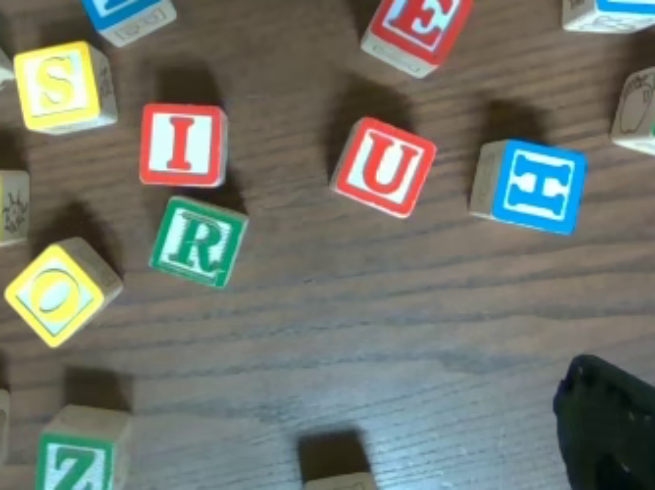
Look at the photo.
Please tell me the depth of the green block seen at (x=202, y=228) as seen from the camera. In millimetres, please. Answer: About 241 millimetres
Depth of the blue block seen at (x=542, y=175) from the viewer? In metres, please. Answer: About 0.233 metres
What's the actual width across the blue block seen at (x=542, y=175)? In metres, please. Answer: About 0.031 metres
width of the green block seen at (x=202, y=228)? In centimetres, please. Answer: About 3.0 centimetres
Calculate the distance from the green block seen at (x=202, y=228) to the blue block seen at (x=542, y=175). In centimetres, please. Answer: About 12.7 centimetres
